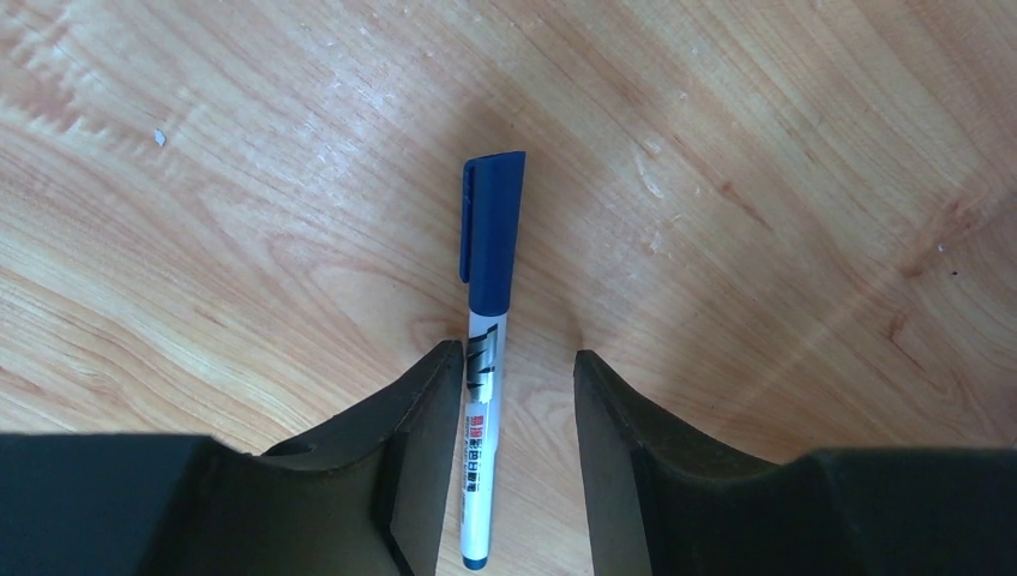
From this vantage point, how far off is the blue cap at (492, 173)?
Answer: 4.8 in
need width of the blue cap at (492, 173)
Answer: 0.5 in
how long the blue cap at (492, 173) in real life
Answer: 1.6 in
